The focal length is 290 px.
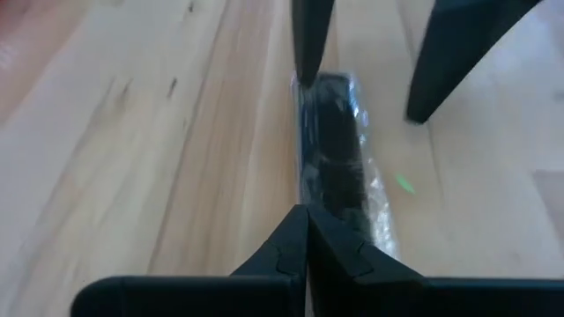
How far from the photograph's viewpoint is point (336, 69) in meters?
0.168

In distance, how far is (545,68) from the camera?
167 mm

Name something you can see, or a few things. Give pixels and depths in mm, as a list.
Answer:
- comb (330,140): 140 mm

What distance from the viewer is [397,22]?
19.0cm

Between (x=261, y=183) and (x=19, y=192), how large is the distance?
11.0cm

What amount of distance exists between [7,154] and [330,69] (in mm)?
173

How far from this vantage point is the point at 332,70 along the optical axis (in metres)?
0.167

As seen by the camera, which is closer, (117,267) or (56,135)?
(117,267)

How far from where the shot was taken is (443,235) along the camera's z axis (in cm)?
11.7

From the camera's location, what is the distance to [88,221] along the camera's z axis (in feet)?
0.398

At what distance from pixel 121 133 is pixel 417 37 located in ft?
0.608

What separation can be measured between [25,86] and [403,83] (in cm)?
21.6

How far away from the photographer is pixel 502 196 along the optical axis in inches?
4.95

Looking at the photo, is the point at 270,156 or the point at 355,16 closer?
the point at 270,156

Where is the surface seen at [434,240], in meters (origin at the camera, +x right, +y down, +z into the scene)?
(0.062, 0.033, 0.116)

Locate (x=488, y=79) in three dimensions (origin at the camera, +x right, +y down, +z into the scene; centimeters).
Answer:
(11.8, -4.7, 16.3)

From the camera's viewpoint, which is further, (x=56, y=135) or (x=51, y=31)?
(x=51, y=31)

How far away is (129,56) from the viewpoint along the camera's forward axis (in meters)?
0.175
